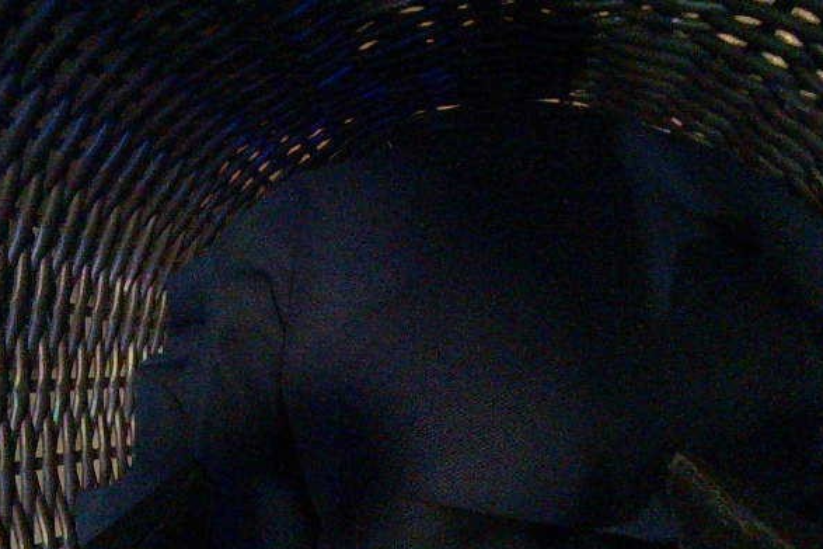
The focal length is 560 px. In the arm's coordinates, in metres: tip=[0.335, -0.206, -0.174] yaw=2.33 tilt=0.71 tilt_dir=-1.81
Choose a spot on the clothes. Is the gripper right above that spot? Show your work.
Clothes: pixel (463, 378)
Spot straight below the gripper: (465, 451)
Gap right in the picture ≈ -0.001 m
Gap up in the picture ≈ 0.016 m
Picture right, in the arm's axes = (cos(yaw), sin(yaw)) = (cos(2.33), sin(2.33)) = (-0.688, 0.725)
Picture up, in the arm's axes = (-sin(yaw), cos(yaw)) = (-0.725, -0.688)
Move = gap right × picture right + gap up × picture up = -0.001 × (-0.688, 0.725) + 0.016 × (-0.725, -0.688) = (-0.011, -0.012) m
New position = tip + move = (0.335, -0.206) + (-0.011, -0.012) = (0.324, -0.218) m
Length of the move = √((-0.011)² + (-0.012)²) = 0.016 m
Lined up (within 0.02 m)? 0.016 < 0.02, so yes
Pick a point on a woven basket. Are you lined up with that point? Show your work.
Woven basket: pixel (30, 351)
Spot straight below the gripper: (465, 451)
Gap right in the picture ≈ -0.163 m
Gap up in the picture ≈ 0.023 m
Picture right, in the arm's axes = (cos(yaw), sin(yaw)) = (cos(2.33), sin(2.33)) = (-0.688, 0.725)
Picture up, in the arm's axes = (-sin(yaw), cos(yaw)) = (-0.725, -0.688)
Move = gap right × picture right + gap up × picture up = -0.163 × (-0.688, 0.725) + 0.023 × (-0.725, -0.688) = (0.095, -0.134) m
New position = tip + move = (0.335, -0.206) + (0.095, -0.134) = (0.430, -0.340) m
Length of the move = √(0.095² + (-0.134)²) = 0.164 m
Lined up (within 0.02 m)? 0.164 ≥ 0.02, so no
